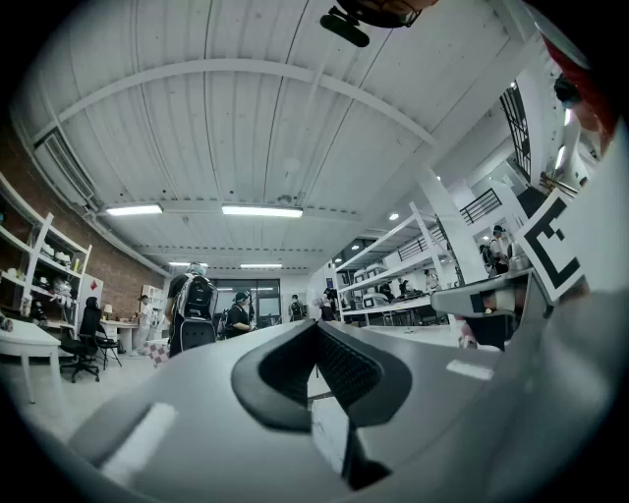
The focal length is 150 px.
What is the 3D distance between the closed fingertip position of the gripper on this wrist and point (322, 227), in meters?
3.418

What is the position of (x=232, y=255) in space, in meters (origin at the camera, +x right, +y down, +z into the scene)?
(-2.445, 0.257, 4.171)

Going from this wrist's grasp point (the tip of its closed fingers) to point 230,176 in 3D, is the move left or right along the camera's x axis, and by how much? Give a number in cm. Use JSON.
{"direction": "left", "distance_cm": 119.4}

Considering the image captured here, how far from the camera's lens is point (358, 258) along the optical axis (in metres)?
2.440

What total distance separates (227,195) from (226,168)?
1.749ft

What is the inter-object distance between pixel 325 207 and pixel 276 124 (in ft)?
5.661

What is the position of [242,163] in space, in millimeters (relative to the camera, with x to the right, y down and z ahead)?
(-945, -1131, 1715)

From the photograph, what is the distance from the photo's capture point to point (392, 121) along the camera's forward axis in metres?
1.342

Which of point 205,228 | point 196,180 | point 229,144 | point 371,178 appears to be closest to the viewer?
point 229,144

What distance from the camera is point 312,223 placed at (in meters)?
3.284

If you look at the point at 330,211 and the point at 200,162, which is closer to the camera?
the point at 200,162

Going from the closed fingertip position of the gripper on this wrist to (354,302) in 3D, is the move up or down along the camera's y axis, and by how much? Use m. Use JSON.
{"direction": "down", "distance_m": 0.956}

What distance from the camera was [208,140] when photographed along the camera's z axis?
1.310m

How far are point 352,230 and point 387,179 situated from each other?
155.3cm

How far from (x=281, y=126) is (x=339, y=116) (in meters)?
0.663

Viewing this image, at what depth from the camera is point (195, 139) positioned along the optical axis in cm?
123.6

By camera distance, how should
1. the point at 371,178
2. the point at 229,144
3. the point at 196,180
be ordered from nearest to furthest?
the point at 229,144 < the point at 196,180 < the point at 371,178

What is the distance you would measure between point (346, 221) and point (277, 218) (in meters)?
1.419

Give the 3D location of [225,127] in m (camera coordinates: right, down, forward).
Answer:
(-0.972, -1.348, 1.226)

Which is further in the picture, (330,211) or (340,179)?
(330,211)

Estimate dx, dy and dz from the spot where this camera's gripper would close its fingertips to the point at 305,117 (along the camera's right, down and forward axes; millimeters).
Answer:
(-90, -1489, 1198)

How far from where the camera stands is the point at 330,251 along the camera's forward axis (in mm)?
4668

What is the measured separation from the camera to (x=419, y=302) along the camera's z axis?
4.347 feet

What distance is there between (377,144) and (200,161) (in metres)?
2.400

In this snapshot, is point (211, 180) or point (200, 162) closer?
point (200, 162)

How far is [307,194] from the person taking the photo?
2.429m

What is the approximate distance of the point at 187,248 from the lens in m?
3.462
